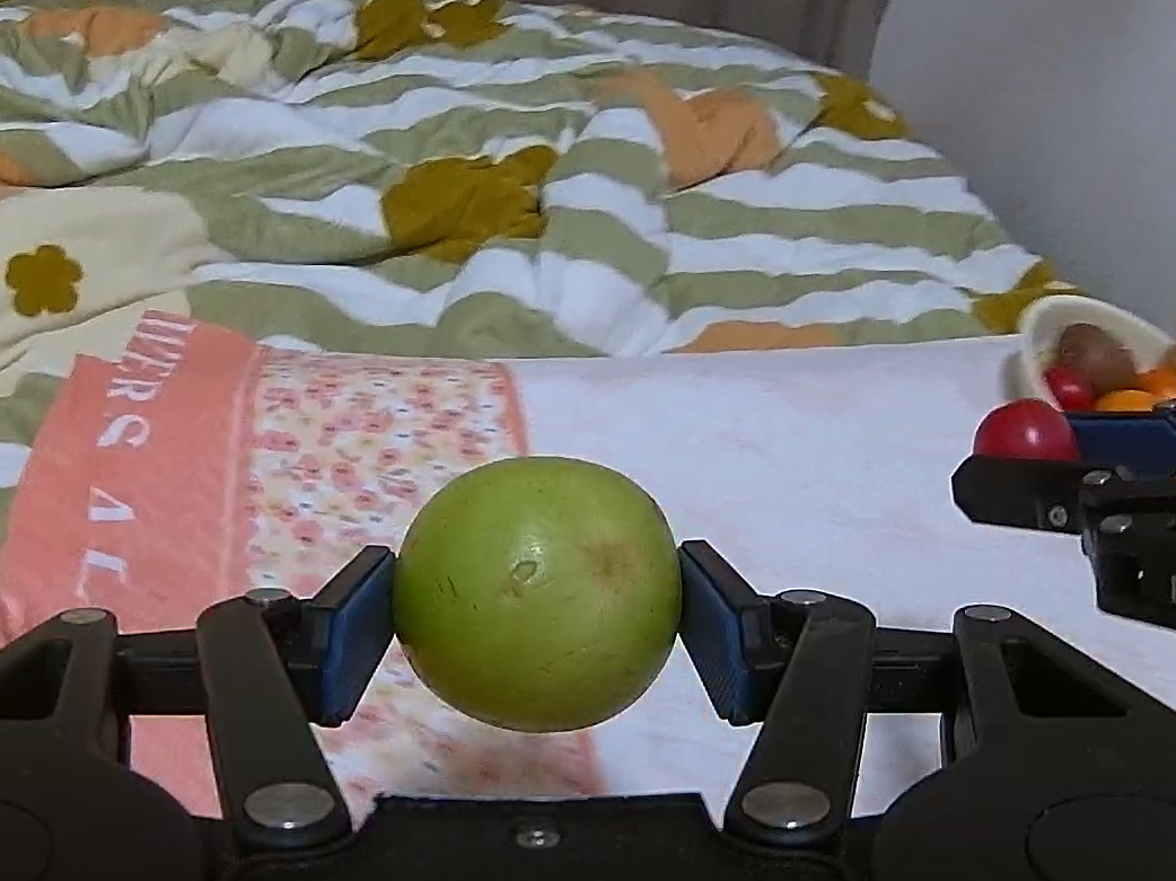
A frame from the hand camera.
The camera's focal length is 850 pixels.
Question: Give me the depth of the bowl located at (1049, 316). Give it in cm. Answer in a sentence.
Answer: The distance from the camera to the bowl located at (1049, 316) is 42.6 cm.

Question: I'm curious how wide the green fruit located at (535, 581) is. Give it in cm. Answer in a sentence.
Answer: For the green fruit located at (535, 581), the width is 4.6 cm.

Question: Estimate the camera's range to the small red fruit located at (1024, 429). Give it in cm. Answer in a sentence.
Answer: The distance from the camera to the small red fruit located at (1024, 429) is 19.6 cm.

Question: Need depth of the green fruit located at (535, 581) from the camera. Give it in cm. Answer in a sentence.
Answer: The camera depth at the green fruit located at (535, 581) is 12.4 cm.

